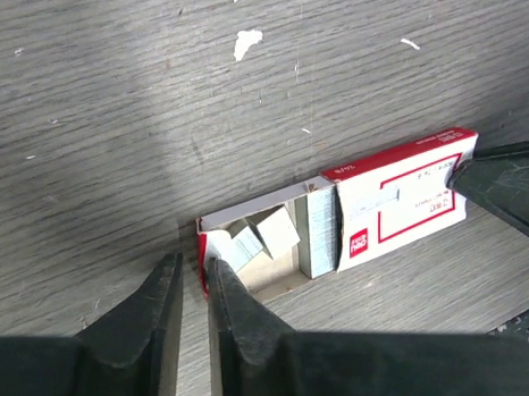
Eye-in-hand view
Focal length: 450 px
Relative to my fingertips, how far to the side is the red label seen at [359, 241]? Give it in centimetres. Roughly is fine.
Right 6 cm
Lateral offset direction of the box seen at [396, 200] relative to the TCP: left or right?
Right
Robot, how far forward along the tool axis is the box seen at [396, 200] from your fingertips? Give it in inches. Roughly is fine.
Approximately 1 in
